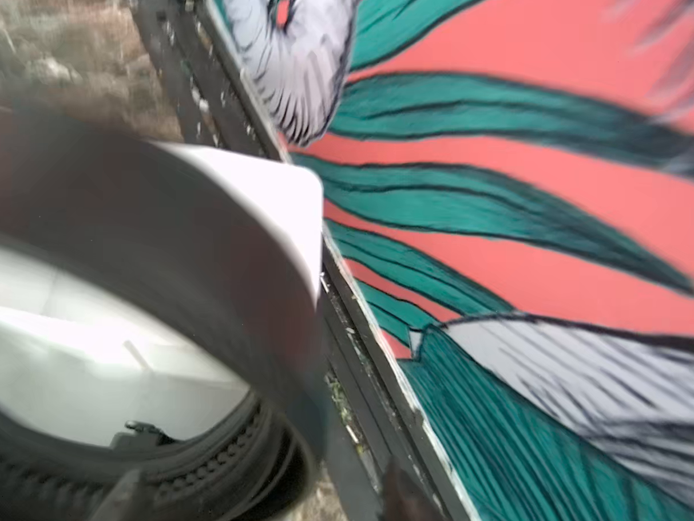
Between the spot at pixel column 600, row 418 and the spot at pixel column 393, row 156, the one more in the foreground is the spot at pixel column 600, row 418.
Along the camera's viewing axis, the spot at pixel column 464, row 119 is 7.2 inches out.
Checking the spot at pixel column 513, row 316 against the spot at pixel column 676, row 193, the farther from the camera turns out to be the spot at pixel column 513, row 316.
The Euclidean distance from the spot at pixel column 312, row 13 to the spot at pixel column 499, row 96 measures 5.5 inches.
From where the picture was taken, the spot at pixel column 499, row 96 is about 6.6 inches away.
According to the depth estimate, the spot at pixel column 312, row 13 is 9.6 inches from the camera.
